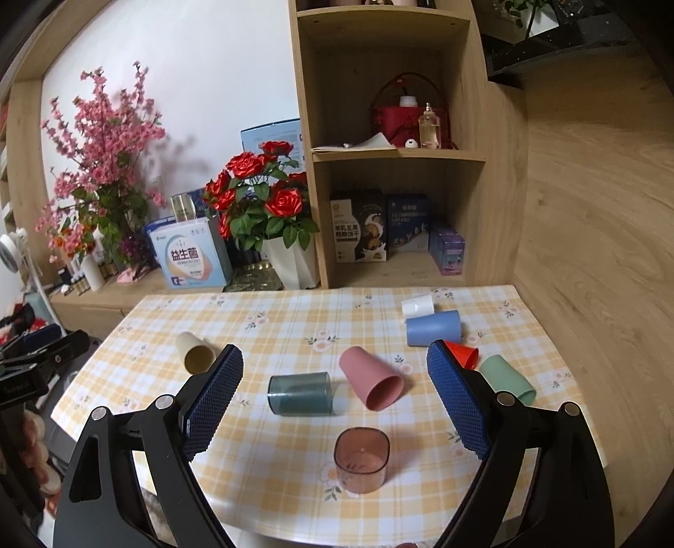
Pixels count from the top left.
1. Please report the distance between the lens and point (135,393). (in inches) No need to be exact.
About 16in.
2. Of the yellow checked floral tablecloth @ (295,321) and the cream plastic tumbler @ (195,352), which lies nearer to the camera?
The cream plastic tumbler.
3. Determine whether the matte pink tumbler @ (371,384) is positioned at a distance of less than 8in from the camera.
Nope.
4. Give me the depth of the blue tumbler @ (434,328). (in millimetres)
About 453mm.
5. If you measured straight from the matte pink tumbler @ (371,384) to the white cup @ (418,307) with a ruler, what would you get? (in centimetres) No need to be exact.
About 23cm.
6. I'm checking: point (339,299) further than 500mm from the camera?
Yep.
